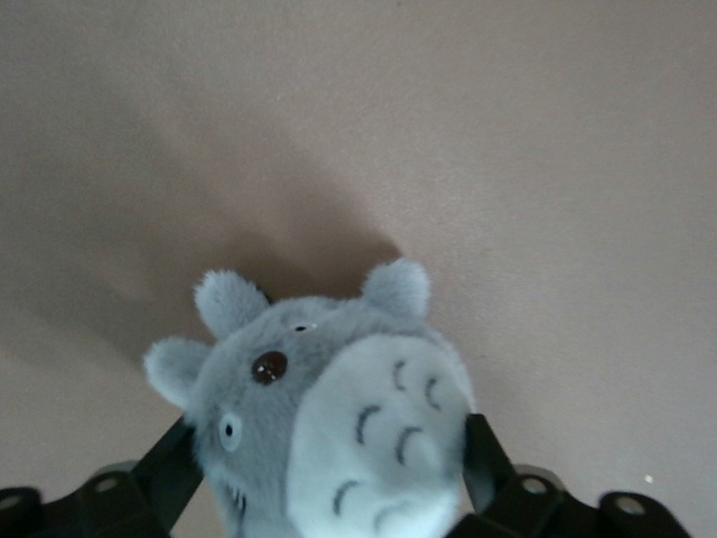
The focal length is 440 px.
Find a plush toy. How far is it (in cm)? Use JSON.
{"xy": [327, 406], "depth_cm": 11.7}
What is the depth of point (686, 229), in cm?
18.3
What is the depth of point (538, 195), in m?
0.167
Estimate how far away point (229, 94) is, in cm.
13.9
